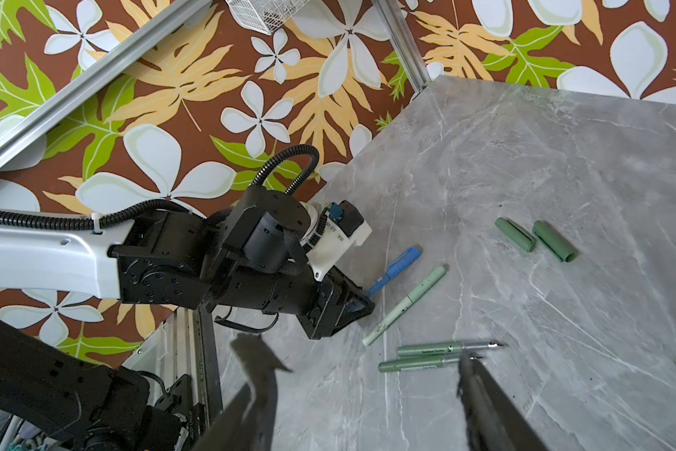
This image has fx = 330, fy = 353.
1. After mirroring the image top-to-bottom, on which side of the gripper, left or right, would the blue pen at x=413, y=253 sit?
right
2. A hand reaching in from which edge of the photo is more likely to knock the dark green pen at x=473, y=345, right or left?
right
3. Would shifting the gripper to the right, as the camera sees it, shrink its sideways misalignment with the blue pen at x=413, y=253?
yes
